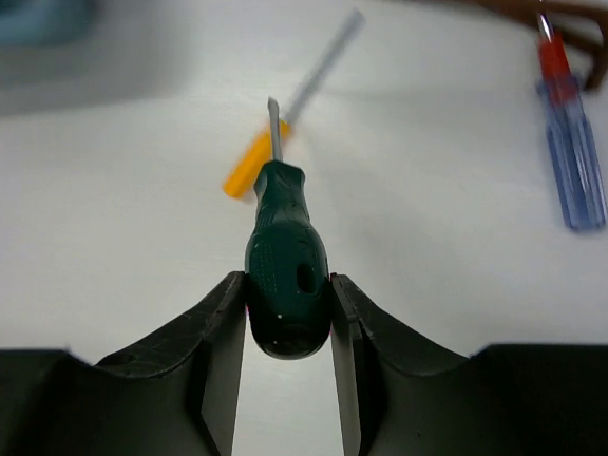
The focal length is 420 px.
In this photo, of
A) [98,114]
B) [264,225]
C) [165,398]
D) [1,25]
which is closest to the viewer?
[165,398]

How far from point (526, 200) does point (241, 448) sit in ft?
0.987

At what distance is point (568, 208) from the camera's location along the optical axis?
0.897 ft

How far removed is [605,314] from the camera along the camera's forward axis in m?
0.280

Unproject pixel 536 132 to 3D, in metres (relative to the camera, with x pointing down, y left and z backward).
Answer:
(-0.065, -0.157, -0.285)

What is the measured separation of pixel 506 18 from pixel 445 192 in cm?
12.4

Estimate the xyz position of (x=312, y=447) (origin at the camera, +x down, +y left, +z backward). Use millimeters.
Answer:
(178, -7, -339)

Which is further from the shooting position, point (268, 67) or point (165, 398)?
point (268, 67)

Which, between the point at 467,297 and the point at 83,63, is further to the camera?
the point at 83,63

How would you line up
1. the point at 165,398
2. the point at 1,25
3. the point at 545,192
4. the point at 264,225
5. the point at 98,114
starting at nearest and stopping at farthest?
the point at 165,398 < the point at 264,225 < the point at 545,192 < the point at 1,25 < the point at 98,114

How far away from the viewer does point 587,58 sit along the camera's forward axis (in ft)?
0.901

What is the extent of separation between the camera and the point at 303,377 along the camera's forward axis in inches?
13.30

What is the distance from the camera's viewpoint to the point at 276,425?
34.6 cm

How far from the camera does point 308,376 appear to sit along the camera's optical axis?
33.6 cm

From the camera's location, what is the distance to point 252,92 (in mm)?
337

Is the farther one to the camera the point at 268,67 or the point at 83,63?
the point at 83,63

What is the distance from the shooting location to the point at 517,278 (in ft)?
0.960

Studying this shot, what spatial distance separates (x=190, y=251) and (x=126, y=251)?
68 millimetres

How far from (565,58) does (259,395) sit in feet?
1.093

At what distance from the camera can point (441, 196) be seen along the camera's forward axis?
0.994 feet

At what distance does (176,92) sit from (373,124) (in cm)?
17.2

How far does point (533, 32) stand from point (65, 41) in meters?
0.398

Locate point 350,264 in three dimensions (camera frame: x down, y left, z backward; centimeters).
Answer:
(2.8, -3.6, -32.3)
